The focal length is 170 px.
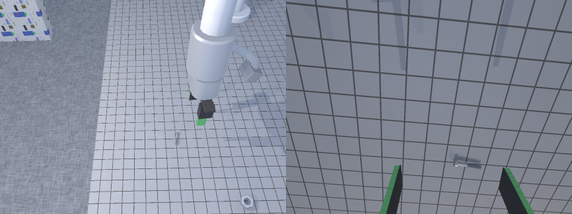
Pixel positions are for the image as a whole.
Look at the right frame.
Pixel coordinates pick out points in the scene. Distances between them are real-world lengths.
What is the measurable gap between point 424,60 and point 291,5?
10.1 cm

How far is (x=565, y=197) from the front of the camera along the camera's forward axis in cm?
19.3

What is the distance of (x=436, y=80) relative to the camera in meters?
0.14

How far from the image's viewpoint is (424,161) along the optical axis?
6.79 inches

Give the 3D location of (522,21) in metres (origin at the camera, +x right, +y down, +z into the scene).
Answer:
(0.068, -0.062, 0.121)

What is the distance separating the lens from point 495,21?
12.1 centimetres

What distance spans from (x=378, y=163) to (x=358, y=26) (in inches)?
5.09

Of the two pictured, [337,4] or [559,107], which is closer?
[337,4]

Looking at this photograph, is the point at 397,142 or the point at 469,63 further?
the point at 397,142

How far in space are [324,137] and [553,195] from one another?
0.26 m

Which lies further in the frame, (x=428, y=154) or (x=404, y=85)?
(x=428, y=154)

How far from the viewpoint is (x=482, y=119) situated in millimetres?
153

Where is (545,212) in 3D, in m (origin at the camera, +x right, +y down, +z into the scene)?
(0.142, 0.130, 0.203)

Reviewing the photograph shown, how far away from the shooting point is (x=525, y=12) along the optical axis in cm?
11.8

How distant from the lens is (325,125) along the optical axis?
6.12 inches

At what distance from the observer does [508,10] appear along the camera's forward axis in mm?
118

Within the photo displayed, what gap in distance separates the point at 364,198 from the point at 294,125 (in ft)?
0.36
